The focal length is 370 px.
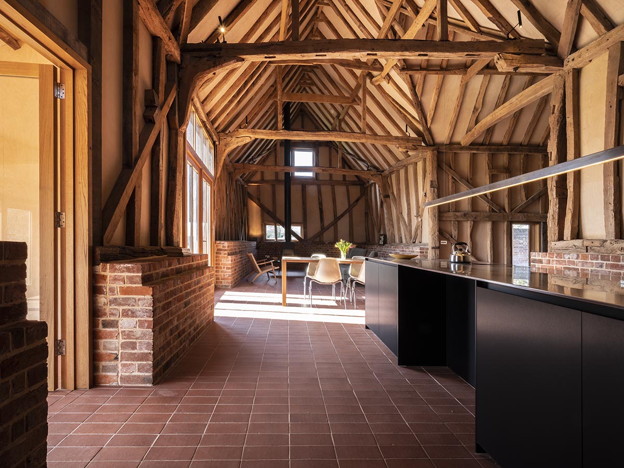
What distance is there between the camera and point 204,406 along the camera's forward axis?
8.00 feet

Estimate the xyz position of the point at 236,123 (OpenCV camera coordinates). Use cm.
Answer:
(-175, -257, 869)

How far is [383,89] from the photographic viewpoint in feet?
26.1

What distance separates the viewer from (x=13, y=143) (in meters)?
2.81

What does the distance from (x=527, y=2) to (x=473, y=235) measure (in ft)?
15.8

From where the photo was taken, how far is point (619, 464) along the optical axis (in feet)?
3.63

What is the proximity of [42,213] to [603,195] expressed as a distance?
5.46 metres

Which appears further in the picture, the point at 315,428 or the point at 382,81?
the point at 382,81

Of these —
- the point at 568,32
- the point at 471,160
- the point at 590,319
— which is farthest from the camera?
the point at 471,160

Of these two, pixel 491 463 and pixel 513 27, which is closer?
pixel 491 463

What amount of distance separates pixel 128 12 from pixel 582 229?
5436mm

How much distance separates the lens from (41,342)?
146 cm

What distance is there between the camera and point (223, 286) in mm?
8391

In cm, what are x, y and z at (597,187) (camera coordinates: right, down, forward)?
(336, -55, 439)

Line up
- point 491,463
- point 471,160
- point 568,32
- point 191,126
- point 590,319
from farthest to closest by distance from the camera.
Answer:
point 471,160
point 191,126
point 568,32
point 491,463
point 590,319

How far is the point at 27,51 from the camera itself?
2479 mm

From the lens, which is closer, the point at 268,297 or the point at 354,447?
the point at 354,447

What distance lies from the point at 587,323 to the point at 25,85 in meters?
3.68

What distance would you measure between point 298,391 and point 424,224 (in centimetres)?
693

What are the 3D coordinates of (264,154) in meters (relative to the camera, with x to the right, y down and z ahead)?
(-1.75, -2.97, 13.87)

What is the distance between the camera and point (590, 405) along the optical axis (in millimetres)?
1220

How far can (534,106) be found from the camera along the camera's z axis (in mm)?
7535

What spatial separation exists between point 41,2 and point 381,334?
12.5ft
